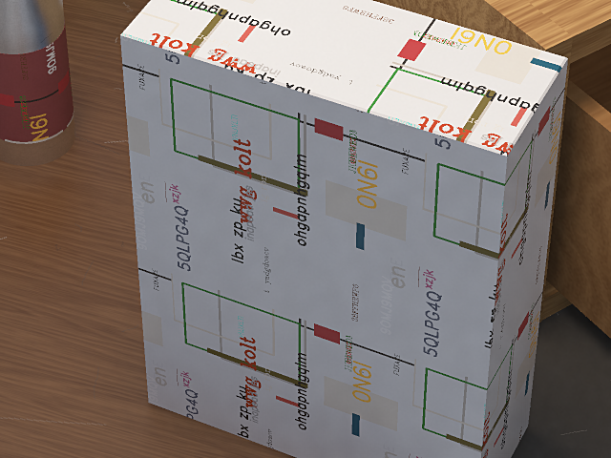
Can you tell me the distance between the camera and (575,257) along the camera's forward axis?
964 mm

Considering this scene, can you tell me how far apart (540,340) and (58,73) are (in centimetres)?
26.6

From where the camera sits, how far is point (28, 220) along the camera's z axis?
1.043 m

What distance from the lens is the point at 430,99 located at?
2.573 ft

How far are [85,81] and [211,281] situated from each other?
0.873 feet

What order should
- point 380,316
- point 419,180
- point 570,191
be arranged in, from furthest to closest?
point 570,191
point 380,316
point 419,180

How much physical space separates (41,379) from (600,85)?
0.326 meters

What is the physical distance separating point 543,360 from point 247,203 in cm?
20.2

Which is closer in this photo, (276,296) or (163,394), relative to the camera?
(276,296)

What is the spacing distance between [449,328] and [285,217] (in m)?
0.077

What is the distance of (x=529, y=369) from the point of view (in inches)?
35.95

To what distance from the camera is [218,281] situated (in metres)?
0.881

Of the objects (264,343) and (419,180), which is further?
(264,343)

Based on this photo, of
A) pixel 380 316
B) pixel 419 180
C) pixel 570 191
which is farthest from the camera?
pixel 570 191

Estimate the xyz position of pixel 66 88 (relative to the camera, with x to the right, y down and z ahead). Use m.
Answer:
(-0.117, -0.069, 1.056)

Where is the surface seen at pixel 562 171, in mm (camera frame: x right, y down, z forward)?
(113, -25, 943)

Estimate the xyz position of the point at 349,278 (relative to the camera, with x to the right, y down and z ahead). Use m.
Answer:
(0.017, 0.019, 0.843)

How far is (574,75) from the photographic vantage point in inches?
43.10

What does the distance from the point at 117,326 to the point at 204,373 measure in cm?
8.1

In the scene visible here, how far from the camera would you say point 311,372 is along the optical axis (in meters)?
0.892

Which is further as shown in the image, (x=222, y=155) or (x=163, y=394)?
(x=163, y=394)

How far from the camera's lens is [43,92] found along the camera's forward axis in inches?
41.02

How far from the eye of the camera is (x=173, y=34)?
0.811 metres
